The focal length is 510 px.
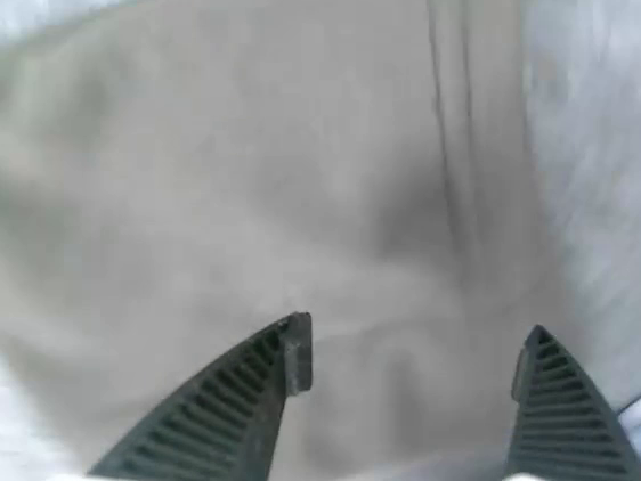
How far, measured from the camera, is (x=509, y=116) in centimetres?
14.7

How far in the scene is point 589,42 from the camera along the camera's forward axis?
138mm

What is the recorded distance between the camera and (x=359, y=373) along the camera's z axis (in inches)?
7.28

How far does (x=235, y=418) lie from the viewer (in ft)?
0.309

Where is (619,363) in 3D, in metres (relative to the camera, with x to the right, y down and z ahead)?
(0.106, 0.044, 0.178)

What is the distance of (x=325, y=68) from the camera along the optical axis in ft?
0.473

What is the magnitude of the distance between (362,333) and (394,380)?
23 millimetres

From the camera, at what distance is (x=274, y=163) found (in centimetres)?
15.5

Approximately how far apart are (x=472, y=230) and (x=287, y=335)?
0.238 feet

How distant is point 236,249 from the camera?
0.549 feet

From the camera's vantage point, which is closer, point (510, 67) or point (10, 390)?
point (510, 67)

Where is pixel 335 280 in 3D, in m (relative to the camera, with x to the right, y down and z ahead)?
(0.005, 0.013, 0.170)

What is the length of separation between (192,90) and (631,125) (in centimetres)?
12.7

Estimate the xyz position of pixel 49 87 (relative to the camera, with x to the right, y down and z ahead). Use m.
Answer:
(-0.076, -0.043, 0.149)

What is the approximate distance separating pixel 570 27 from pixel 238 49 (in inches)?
3.56

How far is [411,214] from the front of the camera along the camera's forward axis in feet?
0.524

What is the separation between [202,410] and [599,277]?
134 millimetres

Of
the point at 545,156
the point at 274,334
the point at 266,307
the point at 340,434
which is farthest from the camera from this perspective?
the point at 340,434

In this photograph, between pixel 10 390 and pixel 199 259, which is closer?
pixel 199 259

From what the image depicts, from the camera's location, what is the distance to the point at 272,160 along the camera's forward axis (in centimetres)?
15.5

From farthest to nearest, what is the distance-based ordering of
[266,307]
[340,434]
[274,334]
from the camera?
1. [340,434]
2. [266,307]
3. [274,334]

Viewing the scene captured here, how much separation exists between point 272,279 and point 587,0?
0.122 meters
